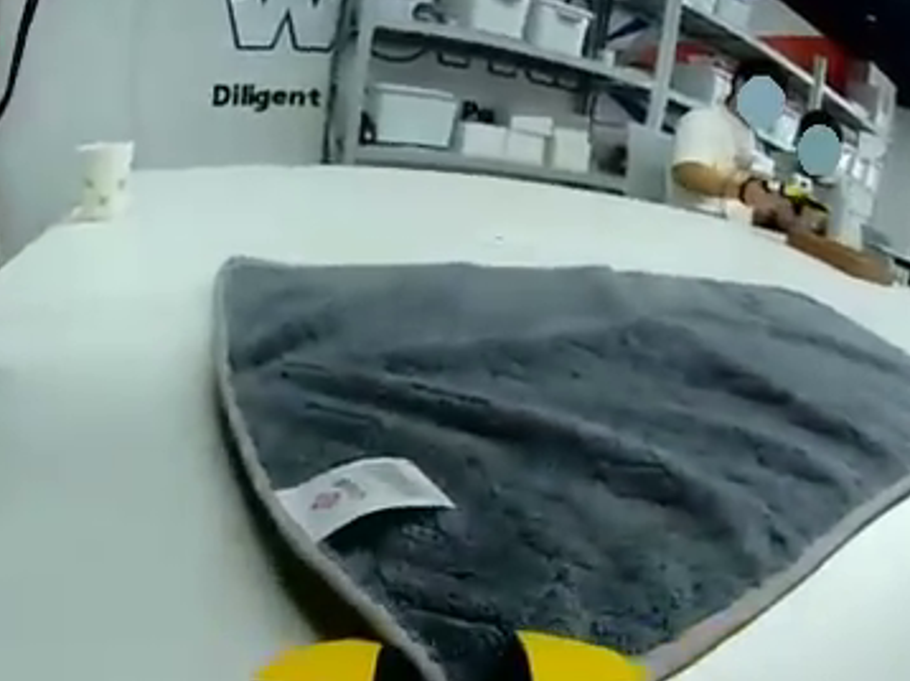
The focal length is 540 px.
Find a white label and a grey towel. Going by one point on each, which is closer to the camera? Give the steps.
White label: pixel (362, 496), depth ≈ 16.5 cm
Grey towel: pixel (611, 428), depth ≈ 22.5 cm
Compare the depths: 16.5 < 22.5
Closer: white label
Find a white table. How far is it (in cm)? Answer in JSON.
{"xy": [52, 529], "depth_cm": 14.0}
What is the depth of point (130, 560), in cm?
13.9
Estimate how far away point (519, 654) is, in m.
0.10
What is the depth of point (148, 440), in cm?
18.9
